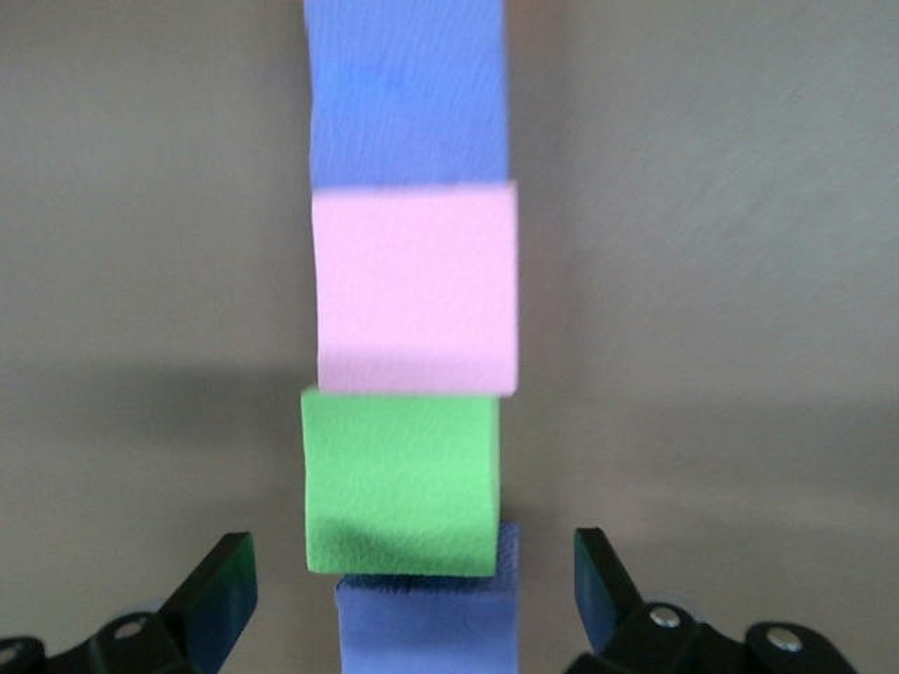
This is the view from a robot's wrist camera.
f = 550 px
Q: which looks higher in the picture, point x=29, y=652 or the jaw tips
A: The jaw tips
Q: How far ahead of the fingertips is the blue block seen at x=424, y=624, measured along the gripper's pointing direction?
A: 0.3 in
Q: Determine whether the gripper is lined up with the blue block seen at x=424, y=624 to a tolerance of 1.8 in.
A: Yes
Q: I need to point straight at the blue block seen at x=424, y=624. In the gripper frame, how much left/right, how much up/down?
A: Right by 0.1 in, down by 1.3 in
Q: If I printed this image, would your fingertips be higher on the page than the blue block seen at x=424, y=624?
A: Yes
